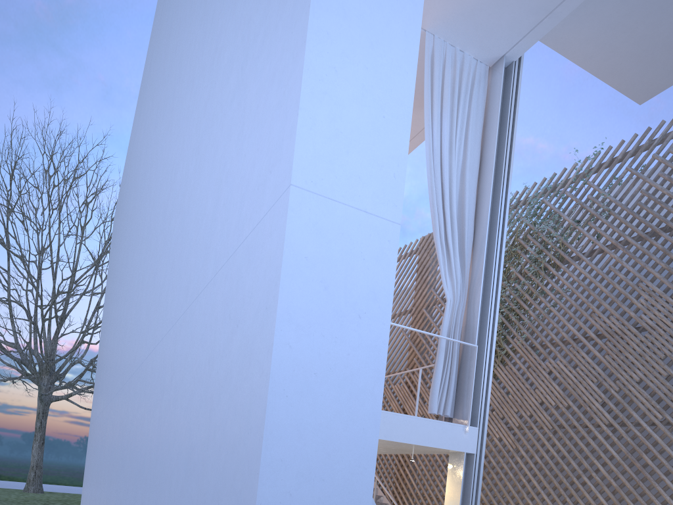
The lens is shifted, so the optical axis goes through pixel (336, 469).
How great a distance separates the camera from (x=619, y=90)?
3856 mm

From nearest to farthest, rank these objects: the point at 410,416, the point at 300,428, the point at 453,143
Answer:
the point at 300,428 → the point at 410,416 → the point at 453,143

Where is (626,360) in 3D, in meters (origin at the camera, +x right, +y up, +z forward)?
(2.35, 0.89, 4.38)

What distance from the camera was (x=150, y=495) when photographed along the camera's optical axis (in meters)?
1.71

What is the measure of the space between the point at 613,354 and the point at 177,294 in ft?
13.1

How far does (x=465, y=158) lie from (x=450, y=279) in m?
0.77

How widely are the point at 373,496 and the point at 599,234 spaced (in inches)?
142

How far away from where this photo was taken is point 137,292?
9.49 ft

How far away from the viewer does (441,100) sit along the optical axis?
3355 mm

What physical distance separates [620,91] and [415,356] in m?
3.32

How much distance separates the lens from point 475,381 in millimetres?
3430

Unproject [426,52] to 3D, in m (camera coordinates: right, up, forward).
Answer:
(0.54, 2.52, 3.27)

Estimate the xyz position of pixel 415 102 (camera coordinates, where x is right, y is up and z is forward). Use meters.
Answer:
(0.57, 2.64, 3.89)

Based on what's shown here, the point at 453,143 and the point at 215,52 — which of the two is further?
the point at 453,143

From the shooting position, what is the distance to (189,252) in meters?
1.52

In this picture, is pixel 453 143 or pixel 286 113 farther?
pixel 453 143

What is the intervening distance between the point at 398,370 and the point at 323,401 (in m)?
6.30

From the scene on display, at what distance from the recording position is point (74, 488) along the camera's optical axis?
15700 millimetres

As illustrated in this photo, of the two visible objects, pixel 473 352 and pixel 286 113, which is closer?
pixel 286 113

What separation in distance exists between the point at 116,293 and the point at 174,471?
13.5ft

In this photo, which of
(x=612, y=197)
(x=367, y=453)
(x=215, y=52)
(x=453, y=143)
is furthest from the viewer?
(x=612, y=197)

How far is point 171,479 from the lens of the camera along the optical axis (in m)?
1.40

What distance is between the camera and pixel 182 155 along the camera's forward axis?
1.87 m
